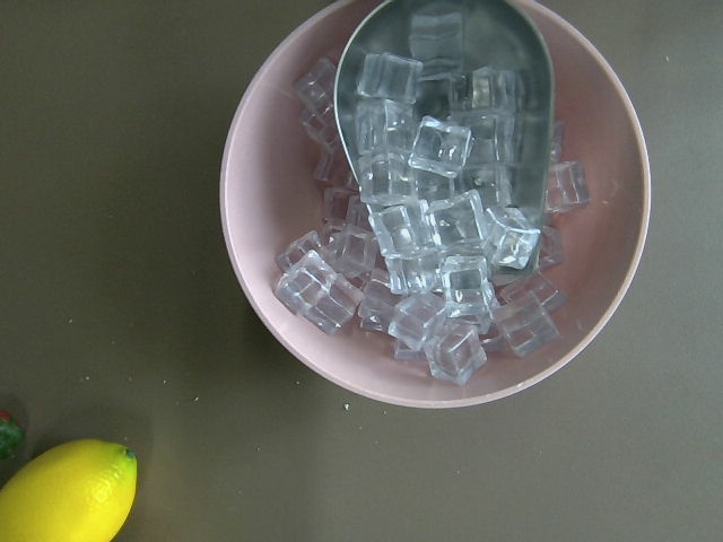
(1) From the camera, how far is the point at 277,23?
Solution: 34.1 cm.
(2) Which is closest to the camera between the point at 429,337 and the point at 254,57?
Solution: The point at 429,337.
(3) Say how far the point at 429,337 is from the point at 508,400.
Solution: 10.9 cm.
